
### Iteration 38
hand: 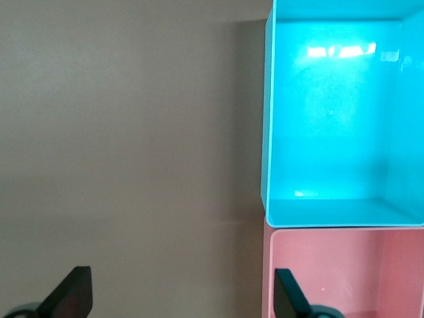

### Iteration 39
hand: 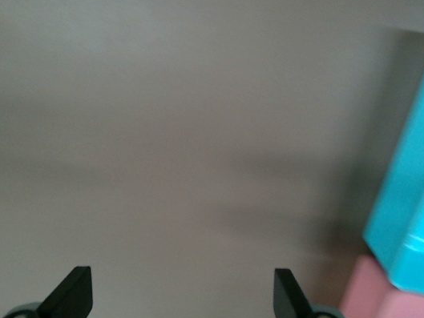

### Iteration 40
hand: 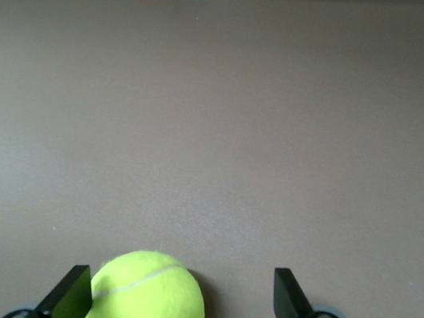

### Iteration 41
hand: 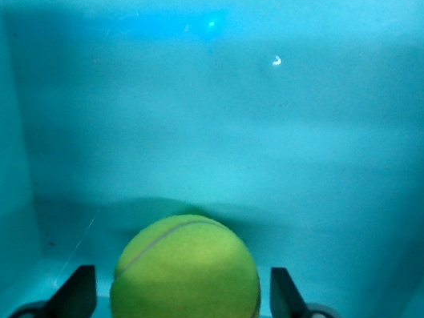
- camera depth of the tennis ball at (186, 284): 0.13 m
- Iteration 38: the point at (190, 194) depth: 0.54 m
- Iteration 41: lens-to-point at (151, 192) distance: 0.16 m
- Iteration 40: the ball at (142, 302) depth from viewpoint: 0.14 m
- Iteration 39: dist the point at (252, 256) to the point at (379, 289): 0.19 m
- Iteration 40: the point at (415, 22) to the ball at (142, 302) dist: 0.27 m
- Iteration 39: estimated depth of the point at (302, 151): 0.44 m
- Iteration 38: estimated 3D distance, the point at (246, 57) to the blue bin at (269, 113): 0.12 m
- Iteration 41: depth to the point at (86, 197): 0.16 m
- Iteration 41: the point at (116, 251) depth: 0.18 m
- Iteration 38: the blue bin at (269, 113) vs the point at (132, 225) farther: the point at (132, 225)
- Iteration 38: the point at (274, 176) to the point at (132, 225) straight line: 0.26 m
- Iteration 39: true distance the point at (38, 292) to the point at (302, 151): 0.49 m
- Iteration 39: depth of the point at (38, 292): 0.51 m
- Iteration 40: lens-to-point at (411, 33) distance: 0.23 m
